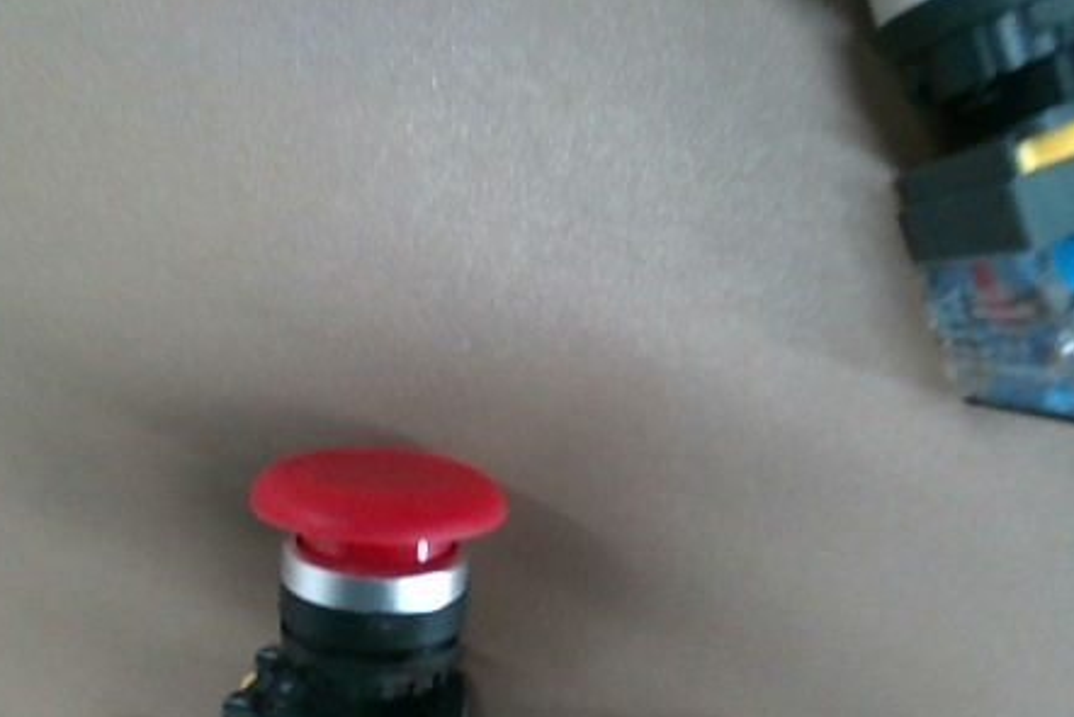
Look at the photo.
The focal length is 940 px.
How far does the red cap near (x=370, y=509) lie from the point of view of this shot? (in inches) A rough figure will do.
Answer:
5 inches
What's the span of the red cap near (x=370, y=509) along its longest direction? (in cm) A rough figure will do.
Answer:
4 centimetres
